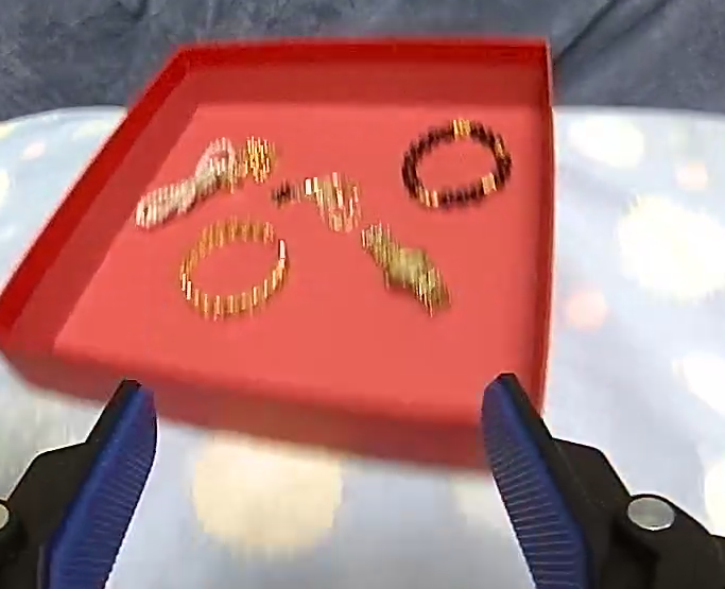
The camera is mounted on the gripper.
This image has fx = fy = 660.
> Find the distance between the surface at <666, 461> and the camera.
approximately 23.6 cm
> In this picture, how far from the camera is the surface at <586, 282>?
approximately 29.7 cm
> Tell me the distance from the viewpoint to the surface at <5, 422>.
approximately 28.2 cm
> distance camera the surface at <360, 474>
approximately 25.5 cm
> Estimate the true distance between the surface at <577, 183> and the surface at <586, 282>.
approximately 7.5 cm
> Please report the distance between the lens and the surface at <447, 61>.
approximately 36.8 cm
